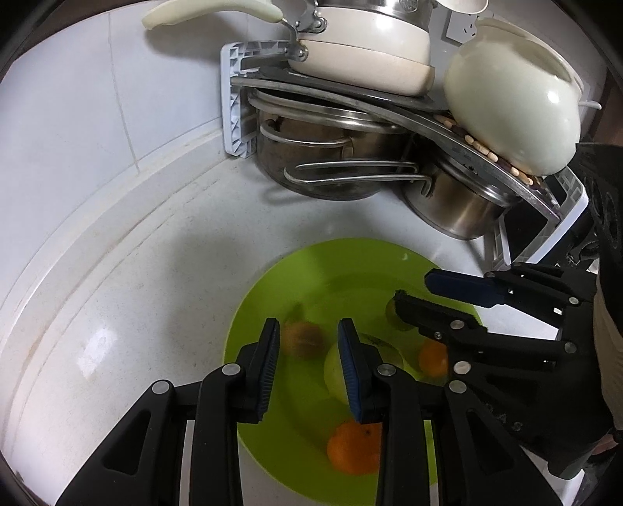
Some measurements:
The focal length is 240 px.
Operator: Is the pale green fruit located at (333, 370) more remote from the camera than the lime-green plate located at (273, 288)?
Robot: No.
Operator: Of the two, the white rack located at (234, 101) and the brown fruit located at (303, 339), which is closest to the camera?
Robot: The closer one is the brown fruit.
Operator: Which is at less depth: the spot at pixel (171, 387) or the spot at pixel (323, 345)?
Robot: The spot at pixel (171, 387).
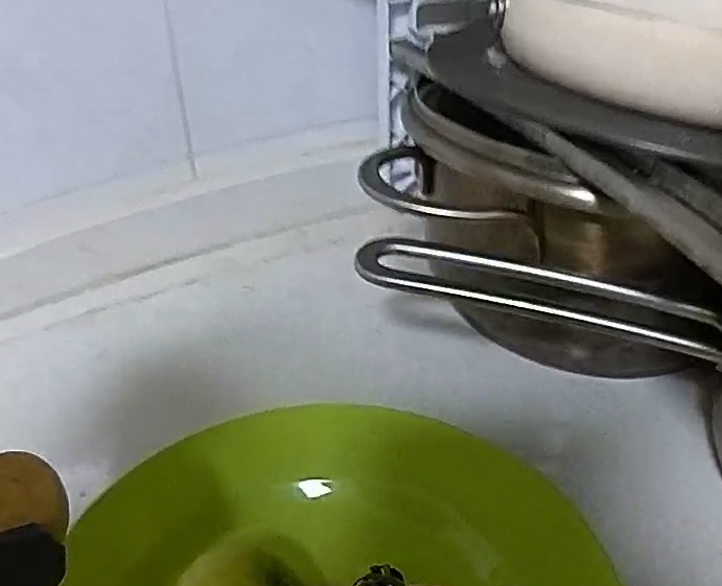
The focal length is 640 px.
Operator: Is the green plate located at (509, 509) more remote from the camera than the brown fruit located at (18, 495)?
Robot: Yes.
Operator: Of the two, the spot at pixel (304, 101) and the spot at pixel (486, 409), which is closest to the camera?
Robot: The closer one is the spot at pixel (486, 409).
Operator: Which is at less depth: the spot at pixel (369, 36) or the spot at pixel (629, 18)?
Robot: The spot at pixel (629, 18).
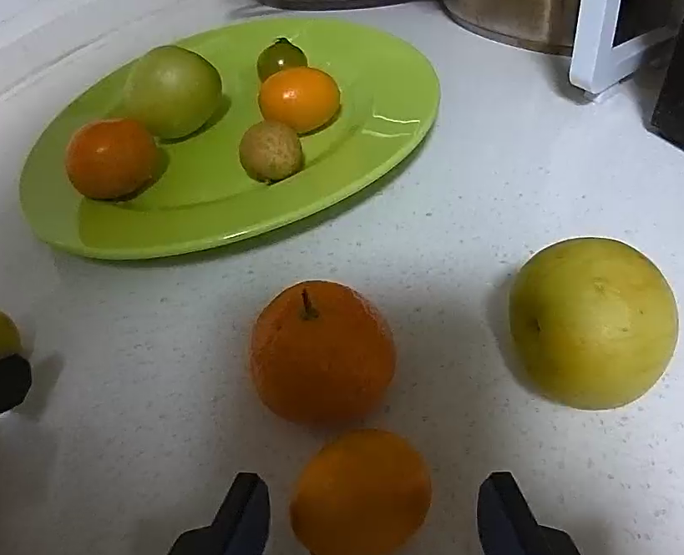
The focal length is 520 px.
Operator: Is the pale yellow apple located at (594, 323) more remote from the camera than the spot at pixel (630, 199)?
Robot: No.
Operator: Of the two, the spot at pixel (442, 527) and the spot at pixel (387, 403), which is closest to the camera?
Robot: The closer one is the spot at pixel (442, 527).
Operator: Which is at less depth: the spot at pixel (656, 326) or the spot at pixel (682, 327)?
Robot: The spot at pixel (656, 326).
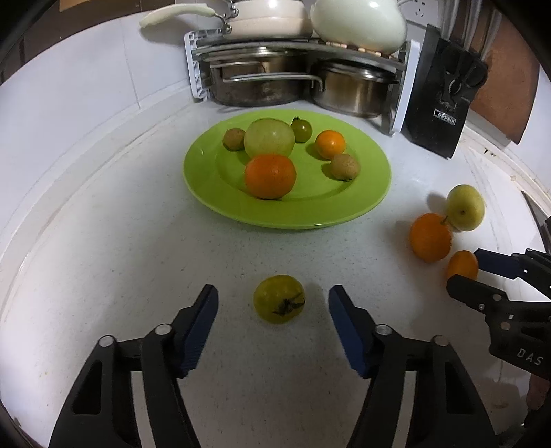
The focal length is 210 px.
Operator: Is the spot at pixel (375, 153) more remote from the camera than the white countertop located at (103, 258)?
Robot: Yes.
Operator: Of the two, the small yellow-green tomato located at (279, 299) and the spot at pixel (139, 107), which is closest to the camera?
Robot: The closer one is the small yellow-green tomato located at (279, 299).
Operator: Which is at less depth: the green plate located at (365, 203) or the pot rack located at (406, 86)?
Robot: The green plate.
